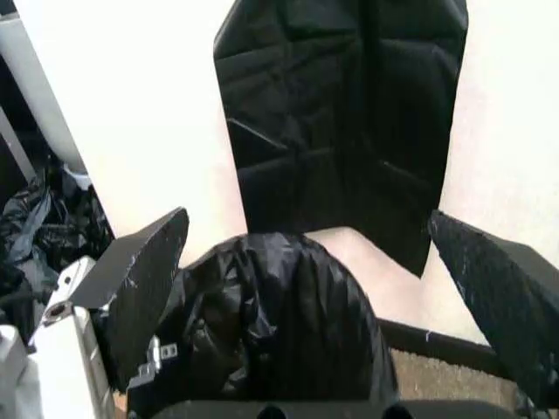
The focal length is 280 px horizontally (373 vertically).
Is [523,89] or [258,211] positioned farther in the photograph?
[258,211]

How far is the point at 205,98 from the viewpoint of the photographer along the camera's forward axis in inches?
18.73

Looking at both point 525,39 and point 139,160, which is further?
point 139,160

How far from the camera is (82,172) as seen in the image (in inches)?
39.49

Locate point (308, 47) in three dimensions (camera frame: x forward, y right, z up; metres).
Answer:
(0.354, 0.041, 0.152)

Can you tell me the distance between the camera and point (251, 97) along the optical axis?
1.267 feet

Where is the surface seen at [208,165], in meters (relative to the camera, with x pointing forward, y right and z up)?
(0.540, -0.128, 0.064)

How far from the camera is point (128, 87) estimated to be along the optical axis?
0.53 m

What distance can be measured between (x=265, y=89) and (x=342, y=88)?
0.10 metres

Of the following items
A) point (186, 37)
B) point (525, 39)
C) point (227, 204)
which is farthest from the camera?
point (227, 204)

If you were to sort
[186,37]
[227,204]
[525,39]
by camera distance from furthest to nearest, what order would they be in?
[227,204] > [186,37] > [525,39]

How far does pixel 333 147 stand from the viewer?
423 millimetres

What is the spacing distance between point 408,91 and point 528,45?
0.12 metres

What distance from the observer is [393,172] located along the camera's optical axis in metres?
0.37

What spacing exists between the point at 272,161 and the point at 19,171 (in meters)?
0.97

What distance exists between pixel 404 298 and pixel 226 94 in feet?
1.31

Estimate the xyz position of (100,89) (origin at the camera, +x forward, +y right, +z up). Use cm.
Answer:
(55.3, -34.3, 17.7)

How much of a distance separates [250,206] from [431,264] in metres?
0.30

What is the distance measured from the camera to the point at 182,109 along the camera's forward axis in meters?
0.50

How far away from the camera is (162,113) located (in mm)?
525

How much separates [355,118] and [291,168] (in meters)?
0.11

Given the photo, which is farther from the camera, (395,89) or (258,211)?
(258,211)

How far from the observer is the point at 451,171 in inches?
15.08
